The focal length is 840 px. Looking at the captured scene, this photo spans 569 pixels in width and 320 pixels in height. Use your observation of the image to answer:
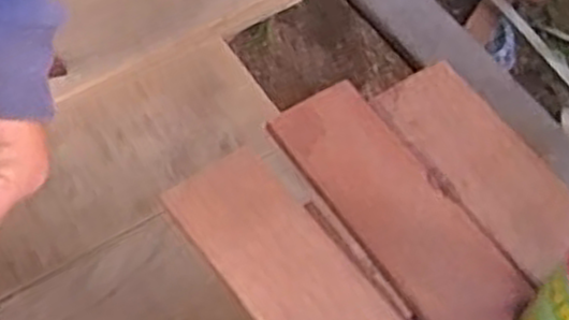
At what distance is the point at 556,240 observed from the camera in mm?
488

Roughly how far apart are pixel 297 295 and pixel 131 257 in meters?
0.478

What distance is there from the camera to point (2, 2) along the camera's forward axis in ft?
1.184

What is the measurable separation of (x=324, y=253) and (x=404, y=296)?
2.06 inches

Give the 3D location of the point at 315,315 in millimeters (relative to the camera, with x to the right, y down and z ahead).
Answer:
(17, 84, 457)

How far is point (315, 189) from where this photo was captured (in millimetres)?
519

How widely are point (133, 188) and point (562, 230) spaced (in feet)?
1.856

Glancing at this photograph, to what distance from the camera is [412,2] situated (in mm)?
1168

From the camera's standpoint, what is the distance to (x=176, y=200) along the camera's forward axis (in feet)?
1.597

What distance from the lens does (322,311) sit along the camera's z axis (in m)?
0.459

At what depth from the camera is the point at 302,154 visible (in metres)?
0.528

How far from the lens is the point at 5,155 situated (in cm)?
38.1

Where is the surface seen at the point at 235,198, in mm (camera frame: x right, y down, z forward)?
(-28, 22, 490)

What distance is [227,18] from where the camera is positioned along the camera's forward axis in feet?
3.619

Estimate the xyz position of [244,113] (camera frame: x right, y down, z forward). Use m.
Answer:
(-0.048, -0.056, 1.007)

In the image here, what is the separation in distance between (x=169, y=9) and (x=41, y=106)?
28.89 inches
